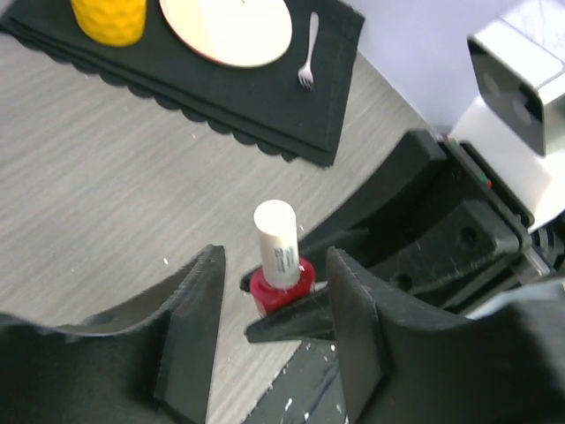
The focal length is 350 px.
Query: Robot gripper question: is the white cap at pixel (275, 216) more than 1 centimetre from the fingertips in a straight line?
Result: Yes.
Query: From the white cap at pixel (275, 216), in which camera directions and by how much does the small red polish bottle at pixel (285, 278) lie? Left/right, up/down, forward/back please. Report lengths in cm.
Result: Right 0.4 centimetres, down 2.7 centimetres, forward 2.6 centimetres.
